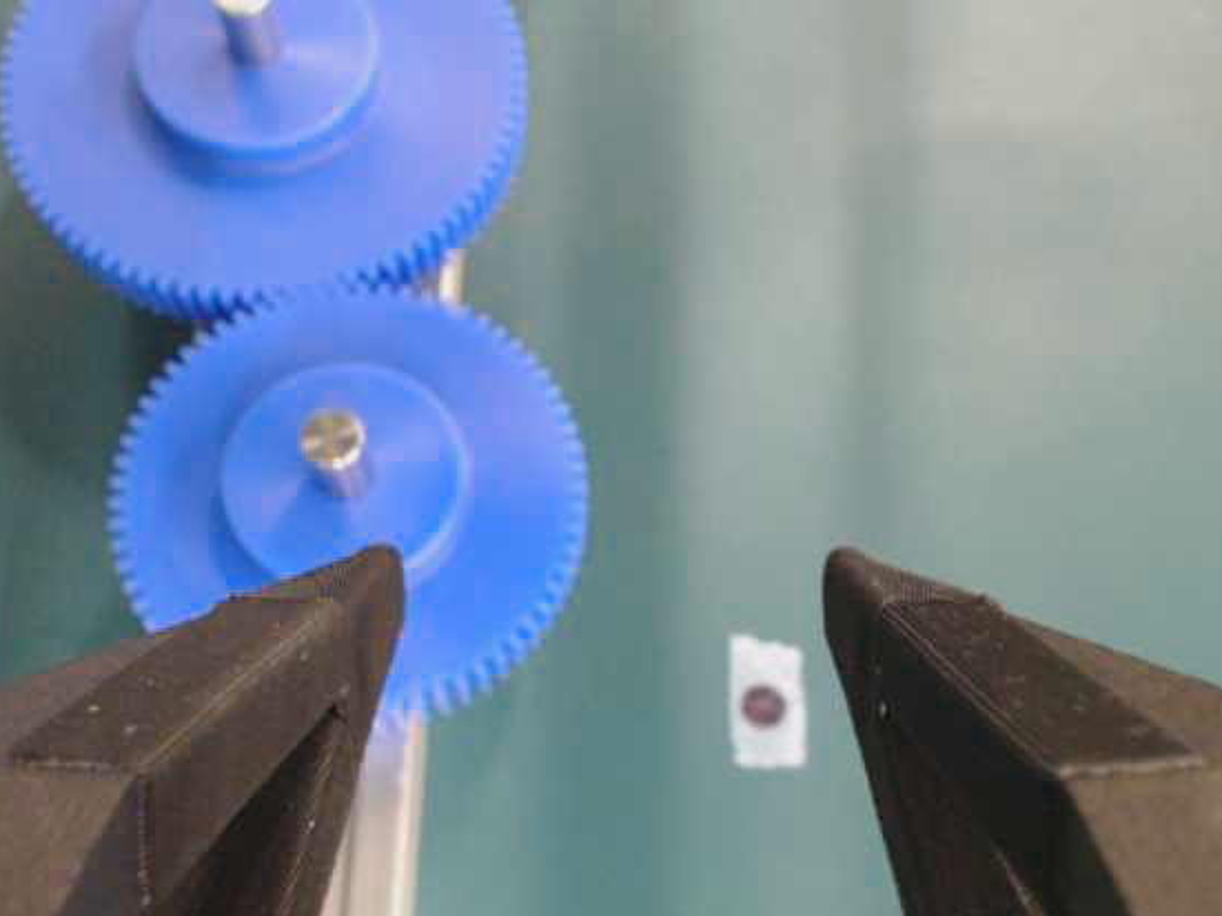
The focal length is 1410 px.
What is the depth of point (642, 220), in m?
0.421
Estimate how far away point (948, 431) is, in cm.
40.4
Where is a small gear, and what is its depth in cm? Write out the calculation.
Location: (335, 422)
Opposite edges: (142, 404), (573, 576)
Apparent size = √((573 - 142)² + (576 - 404)²) = 464 px
Physical size ≈ 10.1 cm
Depth = focal length × physical size / apparent size = 1410 × 10.1 / 464 = 30.7 cm
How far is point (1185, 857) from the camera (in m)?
0.090
